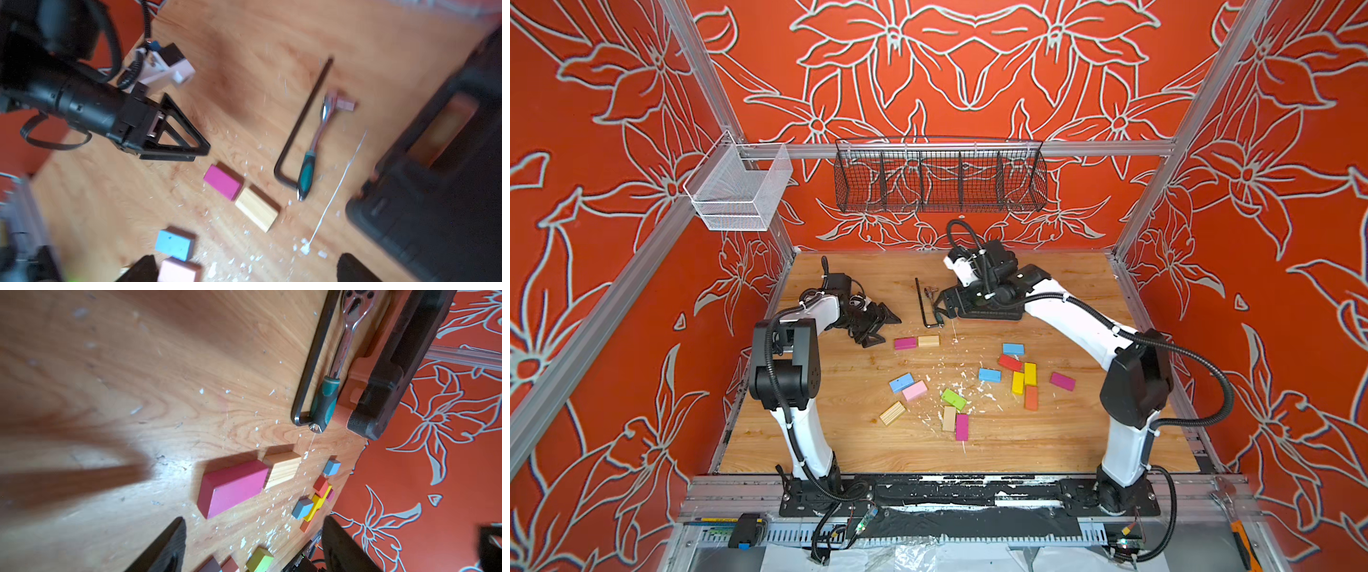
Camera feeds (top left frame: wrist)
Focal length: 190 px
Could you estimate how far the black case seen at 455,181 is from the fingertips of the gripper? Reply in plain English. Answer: Distance from the fingertips to the black case seen at 455,181: 21.7 centimetres.
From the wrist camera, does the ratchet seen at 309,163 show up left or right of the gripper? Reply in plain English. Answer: To reach the ratchet seen at 309,163, the hand has to go right.
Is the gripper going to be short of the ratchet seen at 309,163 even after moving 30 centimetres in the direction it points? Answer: Nope.
